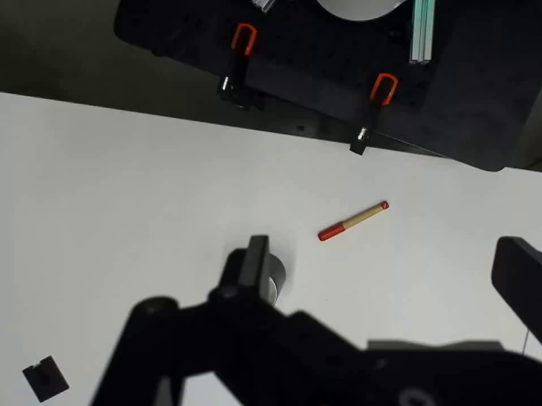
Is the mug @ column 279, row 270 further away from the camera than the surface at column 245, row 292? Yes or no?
Yes
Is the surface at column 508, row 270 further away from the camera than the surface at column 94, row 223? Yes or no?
No
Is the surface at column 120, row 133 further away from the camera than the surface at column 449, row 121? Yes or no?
Yes
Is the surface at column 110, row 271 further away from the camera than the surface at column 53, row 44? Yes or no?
No
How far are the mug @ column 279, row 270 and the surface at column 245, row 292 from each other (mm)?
Looks like 640 mm.
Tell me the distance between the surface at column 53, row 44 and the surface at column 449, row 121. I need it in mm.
Close to 1773 mm.
